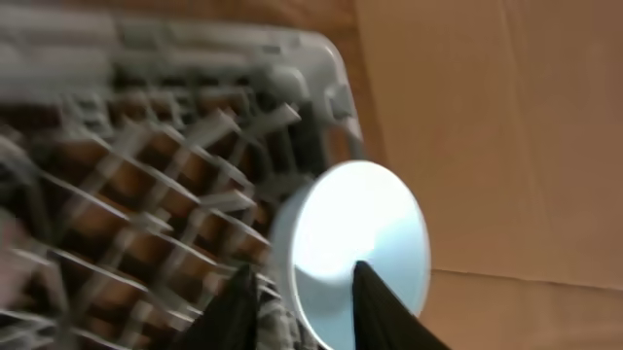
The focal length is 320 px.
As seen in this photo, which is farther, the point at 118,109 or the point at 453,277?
the point at 453,277

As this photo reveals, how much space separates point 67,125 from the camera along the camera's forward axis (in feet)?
0.702

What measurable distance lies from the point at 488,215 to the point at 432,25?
0.219m

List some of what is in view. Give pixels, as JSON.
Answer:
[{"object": "white bowl", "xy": [360, 228]}]

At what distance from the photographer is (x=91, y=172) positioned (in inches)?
8.71

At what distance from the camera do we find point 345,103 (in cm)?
26.4

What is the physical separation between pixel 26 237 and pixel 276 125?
0.205m

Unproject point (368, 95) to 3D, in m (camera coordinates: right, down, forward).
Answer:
(0.082, -0.107, 0.434)

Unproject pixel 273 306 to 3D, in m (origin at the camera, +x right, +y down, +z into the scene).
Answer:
(-0.032, 0.121, 0.286)

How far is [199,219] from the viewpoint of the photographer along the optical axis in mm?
260

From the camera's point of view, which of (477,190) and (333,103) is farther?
(477,190)

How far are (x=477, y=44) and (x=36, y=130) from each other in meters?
0.383

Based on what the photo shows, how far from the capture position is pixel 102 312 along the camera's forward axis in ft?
0.705

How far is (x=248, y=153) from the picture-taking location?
11.67 inches

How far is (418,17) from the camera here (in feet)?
1.191

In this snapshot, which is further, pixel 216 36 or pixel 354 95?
pixel 354 95

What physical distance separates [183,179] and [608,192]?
353 mm

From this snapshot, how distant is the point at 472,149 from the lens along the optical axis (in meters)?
0.343
